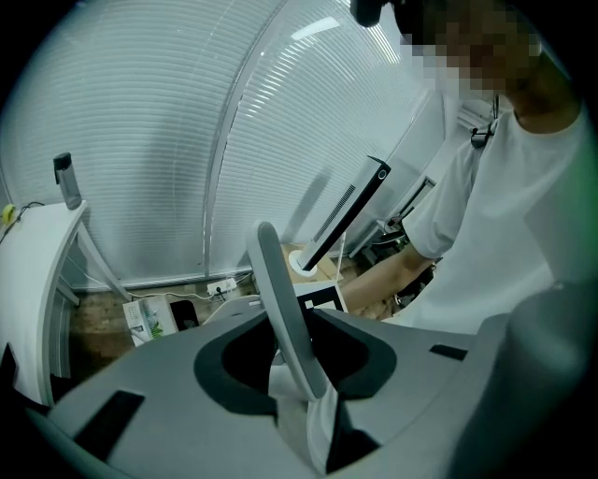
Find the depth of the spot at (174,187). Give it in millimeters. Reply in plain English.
Looking through the camera, the spot at (174,187) is about 479 millimeters away.
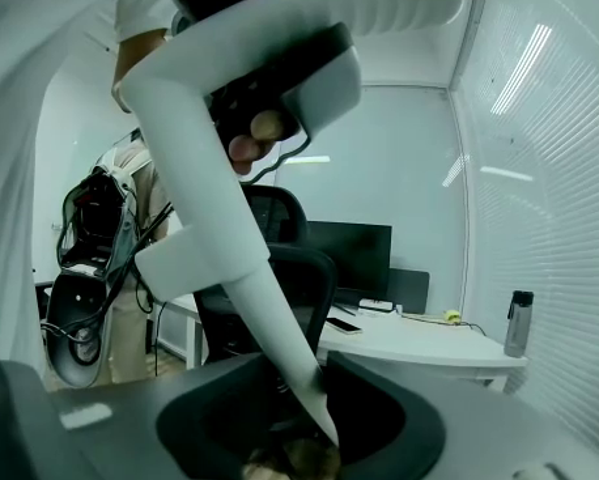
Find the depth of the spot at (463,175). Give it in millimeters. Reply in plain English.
Looking through the camera, the spot at (463,175) is about 1009 millimeters away.
